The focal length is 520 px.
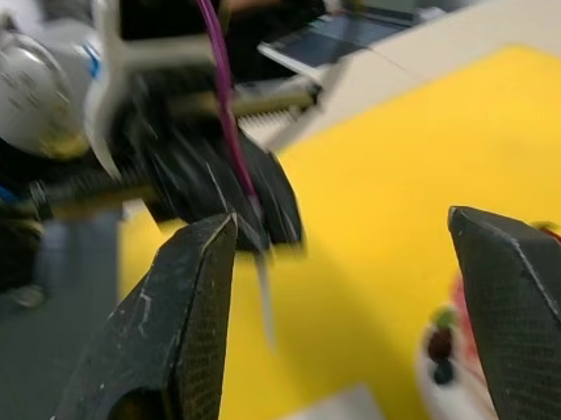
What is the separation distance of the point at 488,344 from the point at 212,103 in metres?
0.133

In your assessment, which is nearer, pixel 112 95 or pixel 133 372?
pixel 133 372

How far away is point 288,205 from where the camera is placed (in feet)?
0.481

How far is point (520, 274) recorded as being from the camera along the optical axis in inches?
2.83

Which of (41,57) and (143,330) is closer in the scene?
(143,330)

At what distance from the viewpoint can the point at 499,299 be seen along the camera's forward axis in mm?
80

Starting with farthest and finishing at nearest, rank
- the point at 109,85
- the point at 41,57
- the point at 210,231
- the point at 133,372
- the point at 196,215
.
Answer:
the point at 41,57
the point at 109,85
the point at 196,215
the point at 210,231
the point at 133,372

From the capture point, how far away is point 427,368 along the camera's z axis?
0.925 ft

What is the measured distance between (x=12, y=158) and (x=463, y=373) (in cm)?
27.9

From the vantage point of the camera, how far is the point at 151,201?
19.4cm

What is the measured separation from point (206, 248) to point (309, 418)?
24.1 centimetres

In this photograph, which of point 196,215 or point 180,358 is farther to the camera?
point 196,215

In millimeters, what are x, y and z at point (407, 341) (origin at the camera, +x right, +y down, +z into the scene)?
(77, 80, 314)

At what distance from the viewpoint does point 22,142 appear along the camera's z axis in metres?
0.293

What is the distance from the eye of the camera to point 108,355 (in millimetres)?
64

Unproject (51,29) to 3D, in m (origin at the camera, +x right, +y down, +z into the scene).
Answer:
(-0.123, -0.097, 0.274)

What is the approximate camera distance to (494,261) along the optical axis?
0.082m

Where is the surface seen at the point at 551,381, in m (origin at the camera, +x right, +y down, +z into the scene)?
(0.034, 0.021, 0.064)

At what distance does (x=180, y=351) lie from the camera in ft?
0.210

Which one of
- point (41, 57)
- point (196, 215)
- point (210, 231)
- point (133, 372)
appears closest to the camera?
point (133, 372)

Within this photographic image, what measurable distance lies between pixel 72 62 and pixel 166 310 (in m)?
0.232

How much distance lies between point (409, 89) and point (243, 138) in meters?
0.448

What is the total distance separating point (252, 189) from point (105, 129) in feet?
0.272
